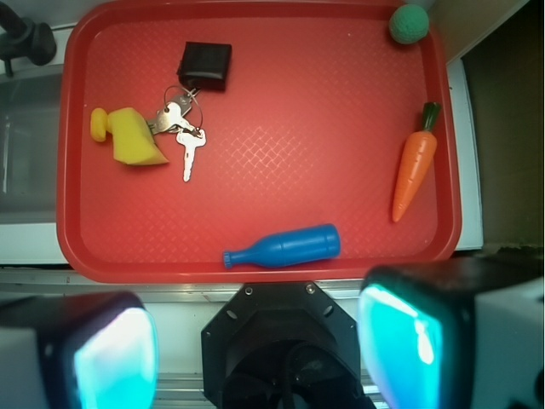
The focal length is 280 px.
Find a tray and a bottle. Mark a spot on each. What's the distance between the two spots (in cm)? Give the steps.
Tray: at (255, 269), depth ≈ 28.8 cm
Bottle: at (285, 248), depth ≈ 27.2 cm
Gap across the image ≈ 3.8 cm
Depth gap = 28.8 - 27.2 = 1.6 cm
Straight-line distance = √(gap across the image² + depth gap²) = √(3.8² + 1.6²) = 4.1 cm
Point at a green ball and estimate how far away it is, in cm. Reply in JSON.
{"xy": [408, 24], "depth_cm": 28.8}
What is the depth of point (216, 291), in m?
0.30
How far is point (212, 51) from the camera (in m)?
0.30
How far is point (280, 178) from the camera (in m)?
0.31
